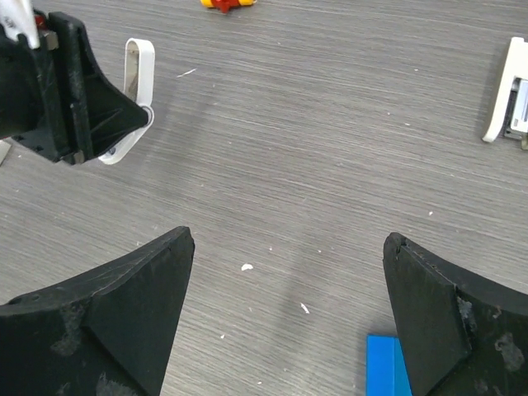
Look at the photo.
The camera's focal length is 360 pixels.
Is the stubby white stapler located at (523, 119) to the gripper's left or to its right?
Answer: right
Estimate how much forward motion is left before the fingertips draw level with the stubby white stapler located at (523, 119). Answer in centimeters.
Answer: ~16.5 centimeters
